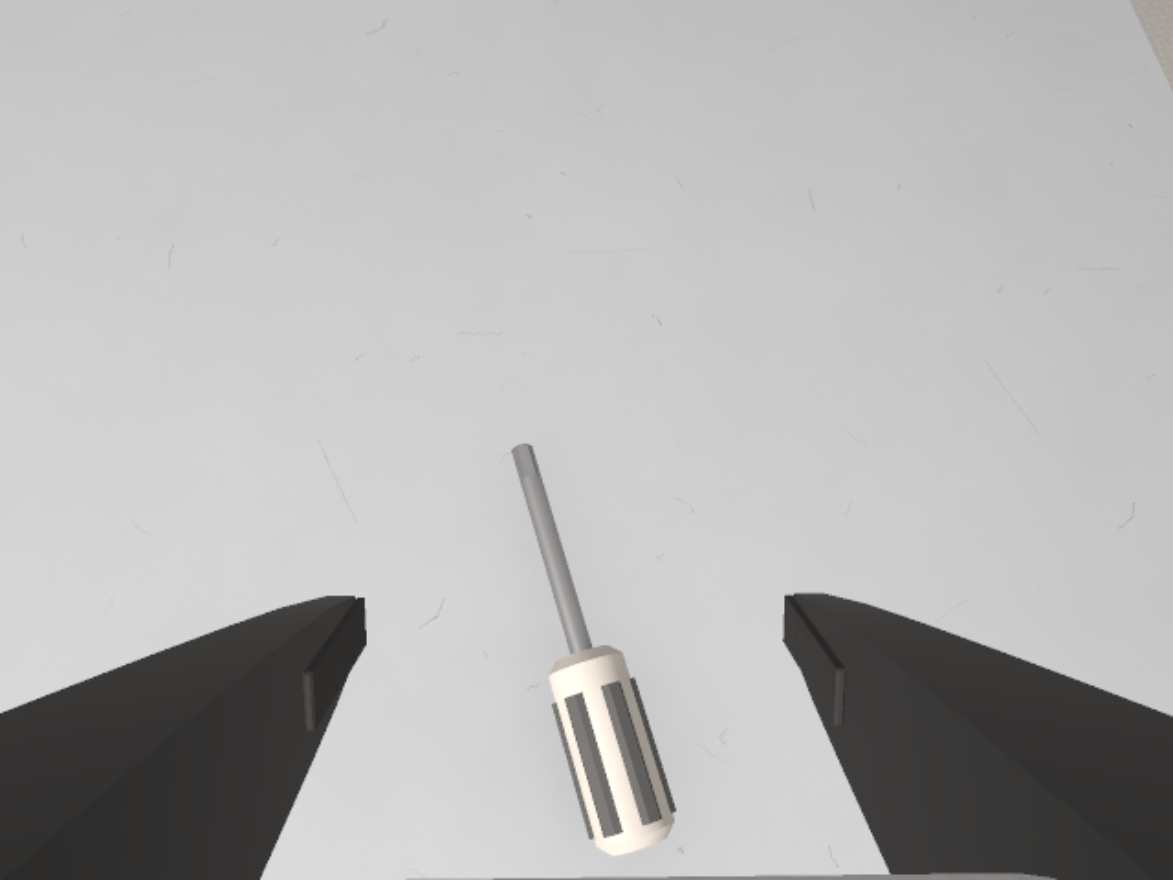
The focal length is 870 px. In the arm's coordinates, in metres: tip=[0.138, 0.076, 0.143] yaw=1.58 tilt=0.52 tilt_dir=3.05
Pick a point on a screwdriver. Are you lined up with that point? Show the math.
Screwdriver: pixel (598, 708)
Where the gripper would land: (558, 664)
Error right in the picture: about 0.010 m
Error up in the picture: about -0.011 m
Picture right, in the arm's axes = (cos(yaw), sin(yaw)) = (cos(1.58), sin(1.58)) = (-0.009, 1.000)
Picture up, in the arm's axes = (-sin(yaw), cos(yaw)) = (-1.000, -0.009)
Move = error right * picture right + error up * picture up = 0.010 * (-0.009, 1.000) + (-0.011) * (-1.000, -0.009) = (0.011, 0.010) m
New position = tip + move = (0.138, 0.076) + (0.011, 0.010) = (0.149, 0.086) m
Distance to move = sqrt(0.011^2 + 0.010^2) = 0.015 m
Lined up (within 0.02 m)? 0.015 < 0.02, so yes
